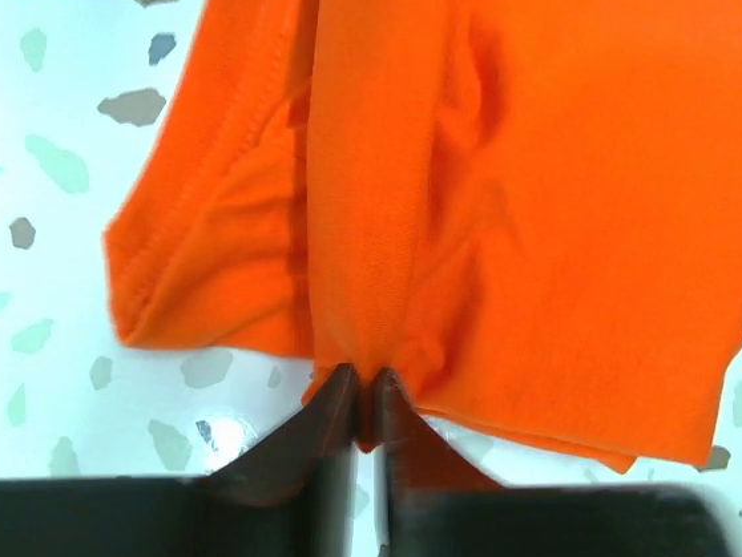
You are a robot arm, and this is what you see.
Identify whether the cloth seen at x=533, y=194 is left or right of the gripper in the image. right
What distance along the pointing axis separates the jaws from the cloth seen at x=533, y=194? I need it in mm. 63mm
